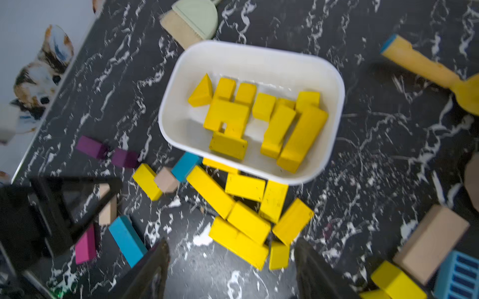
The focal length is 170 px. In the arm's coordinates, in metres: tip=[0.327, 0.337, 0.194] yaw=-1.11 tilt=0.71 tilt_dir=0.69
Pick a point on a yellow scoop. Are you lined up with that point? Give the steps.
Yellow scoop: pixel (424, 70)
Going straight down, the gripper lands at: (254, 214)
Gap right in the image ≈ 0.245 m
Gap up in the image ≈ 0.188 m
Image right, in the arm's axes = (cos(yaw), sin(yaw)) = (cos(-1.11), sin(-1.11)) = (0.445, -0.896)
Image up, in the arm's axes = (-sin(yaw), cos(yaw)) = (0.896, 0.445)
Move = gap right × image right + gap up × image up = 0.245 × (0.445, -0.896) + 0.188 × (0.896, 0.445) = (0.277, -0.136) m
New position = tip + move = (0.327, 0.337) + (0.277, -0.136) = (0.604, 0.201) m
Length of the move = √(0.277² + (-0.136)²) = 0.309 m
Lined up (within 0.02 m)? 0.309 ≥ 0.02, so no
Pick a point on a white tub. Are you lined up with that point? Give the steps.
White tub: pixel (254, 65)
Going straight down, the gripper lands at: (254, 214)
Gap right in the image ≈ 0.007 m
Gap up in the image ≈ 0.213 m
Image right, in the arm's axes = (cos(yaw), sin(yaw)) = (cos(-1.11), sin(-1.11)) = (0.445, -0.896)
Image up, in the arm's axes = (-sin(yaw), cos(yaw)) = (0.896, 0.445)
Move = gap right × image right + gap up × image up = 0.007 × (0.445, -0.896) + 0.213 × (0.896, 0.445) = (0.194, 0.089) m
New position = tip + move = (0.327, 0.337) + (0.194, 0.089) = (0.521, 0.426) m
Length of the move = √(0.194² + 0.089²) = 0.213 m
Lined up (within 0.02 m)? 0.213 ≥ 0.02, so no
